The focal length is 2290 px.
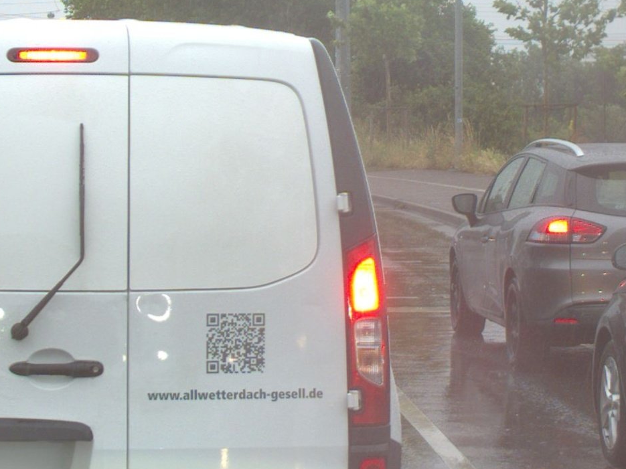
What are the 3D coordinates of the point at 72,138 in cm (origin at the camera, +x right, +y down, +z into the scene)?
(-61, -24, 577)

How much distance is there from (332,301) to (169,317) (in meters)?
0.42

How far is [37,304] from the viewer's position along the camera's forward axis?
18.9 feet

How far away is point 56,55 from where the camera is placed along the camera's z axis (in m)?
5.80

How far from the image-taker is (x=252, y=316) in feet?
19.1

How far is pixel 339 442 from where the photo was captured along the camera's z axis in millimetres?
5830

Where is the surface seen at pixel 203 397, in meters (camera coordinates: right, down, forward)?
(-0.28, 0.41, 5.79)

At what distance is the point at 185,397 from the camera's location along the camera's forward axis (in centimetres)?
577

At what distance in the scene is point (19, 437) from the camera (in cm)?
573

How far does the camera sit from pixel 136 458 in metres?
5.76

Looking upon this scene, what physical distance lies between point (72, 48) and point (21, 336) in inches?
29.3

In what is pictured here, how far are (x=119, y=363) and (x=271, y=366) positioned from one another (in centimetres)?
39

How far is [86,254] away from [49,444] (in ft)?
1.58

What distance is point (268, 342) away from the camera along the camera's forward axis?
19.0 feet

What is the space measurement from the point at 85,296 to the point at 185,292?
253mm

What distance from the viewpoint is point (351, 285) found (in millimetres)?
5863

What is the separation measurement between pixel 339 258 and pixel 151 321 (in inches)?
19.9

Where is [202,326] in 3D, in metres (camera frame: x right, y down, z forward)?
(-0.28, 0.23, 5.80)
